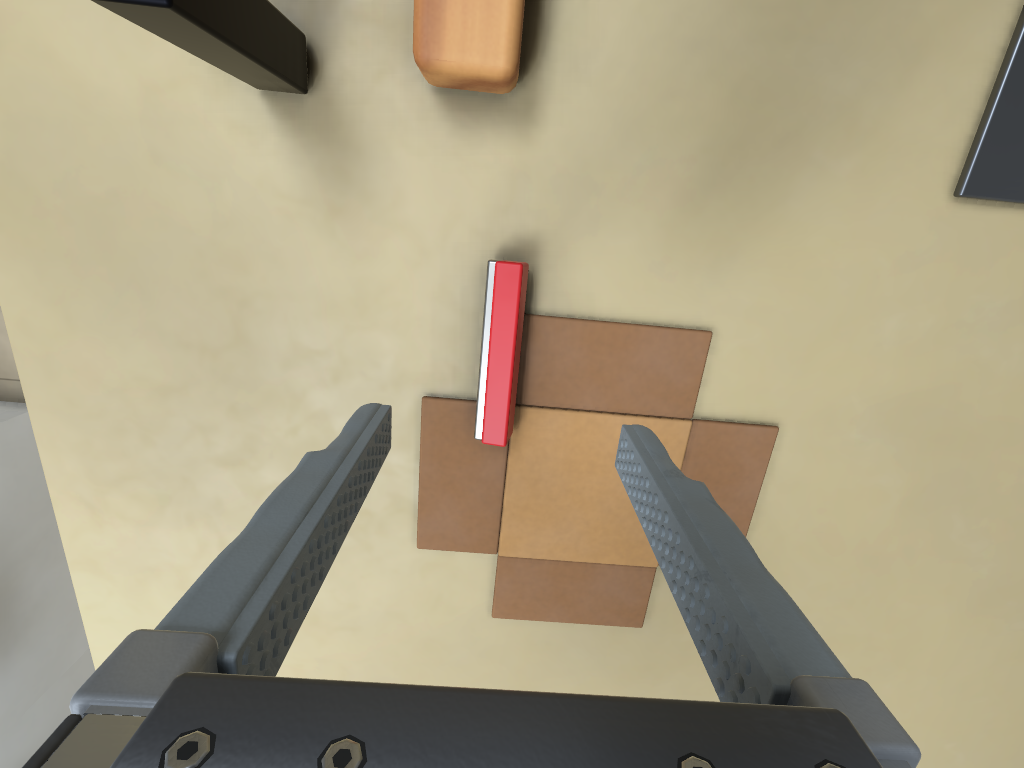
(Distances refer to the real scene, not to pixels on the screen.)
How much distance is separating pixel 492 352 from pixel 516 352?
0.01 metres

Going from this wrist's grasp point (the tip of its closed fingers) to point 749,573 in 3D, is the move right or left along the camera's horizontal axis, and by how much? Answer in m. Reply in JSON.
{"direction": "right", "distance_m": 0.050}

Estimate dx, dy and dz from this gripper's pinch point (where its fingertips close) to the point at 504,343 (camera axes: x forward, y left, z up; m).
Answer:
(0.102, 0.002, 0.042)

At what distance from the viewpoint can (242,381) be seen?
0.30 m

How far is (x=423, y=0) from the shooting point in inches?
8.12

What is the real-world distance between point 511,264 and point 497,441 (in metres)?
0.10

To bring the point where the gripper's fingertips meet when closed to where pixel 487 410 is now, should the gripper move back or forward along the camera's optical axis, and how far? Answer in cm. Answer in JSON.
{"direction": "forward", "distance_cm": 11.5}

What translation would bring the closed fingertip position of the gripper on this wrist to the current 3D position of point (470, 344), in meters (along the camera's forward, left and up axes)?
(0.130, 0.024, 0.044)

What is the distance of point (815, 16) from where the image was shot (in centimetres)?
24.2

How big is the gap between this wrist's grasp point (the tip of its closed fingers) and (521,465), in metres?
0.16

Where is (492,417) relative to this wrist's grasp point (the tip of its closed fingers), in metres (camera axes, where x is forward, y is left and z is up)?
(0.115, 0.010, -0.002)

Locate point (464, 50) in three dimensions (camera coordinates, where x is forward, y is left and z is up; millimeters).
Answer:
(212, 21, 151)

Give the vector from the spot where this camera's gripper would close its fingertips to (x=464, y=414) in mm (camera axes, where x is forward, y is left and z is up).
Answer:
(141, 29, -2)

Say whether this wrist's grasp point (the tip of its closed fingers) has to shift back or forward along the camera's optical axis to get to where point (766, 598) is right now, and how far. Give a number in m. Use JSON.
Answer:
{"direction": "back", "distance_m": 0.078}

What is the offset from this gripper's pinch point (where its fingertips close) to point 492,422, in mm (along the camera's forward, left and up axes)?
(116, 10, -5)

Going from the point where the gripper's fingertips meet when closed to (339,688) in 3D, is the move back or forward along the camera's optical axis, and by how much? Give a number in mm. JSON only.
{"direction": "back", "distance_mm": 113}

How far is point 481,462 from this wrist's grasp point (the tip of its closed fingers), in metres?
0.16

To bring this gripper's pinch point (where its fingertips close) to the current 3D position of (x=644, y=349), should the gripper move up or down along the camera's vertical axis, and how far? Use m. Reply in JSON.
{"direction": "up", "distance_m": 0.040}

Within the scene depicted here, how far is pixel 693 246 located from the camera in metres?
0.28
